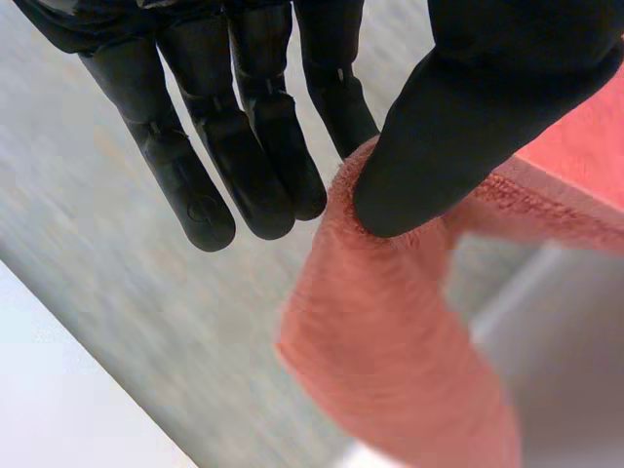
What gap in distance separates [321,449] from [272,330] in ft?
0.646

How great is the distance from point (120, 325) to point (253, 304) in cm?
19.8

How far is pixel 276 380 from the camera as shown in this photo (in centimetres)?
57.9

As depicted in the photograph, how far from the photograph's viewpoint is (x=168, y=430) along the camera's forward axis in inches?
22.11

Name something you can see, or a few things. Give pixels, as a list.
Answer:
- towel (389, 331)

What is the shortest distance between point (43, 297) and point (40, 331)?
0.055 m

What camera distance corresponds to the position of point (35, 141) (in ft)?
1.863

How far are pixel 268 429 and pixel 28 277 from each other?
1.378 ft

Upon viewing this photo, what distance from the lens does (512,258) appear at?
61.9 centimetres

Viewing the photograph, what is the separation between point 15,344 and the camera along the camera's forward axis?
1.640 feet

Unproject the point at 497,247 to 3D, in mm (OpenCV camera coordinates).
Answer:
(300, 16, 618)

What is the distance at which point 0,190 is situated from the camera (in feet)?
1.839

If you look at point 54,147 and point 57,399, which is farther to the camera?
point 54,147

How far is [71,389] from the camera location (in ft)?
1.624

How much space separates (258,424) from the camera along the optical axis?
0.573 metres

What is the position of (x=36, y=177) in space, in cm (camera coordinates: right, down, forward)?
(-41.2, -8.9, 56.6)

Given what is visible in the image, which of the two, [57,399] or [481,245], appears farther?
[481,245]
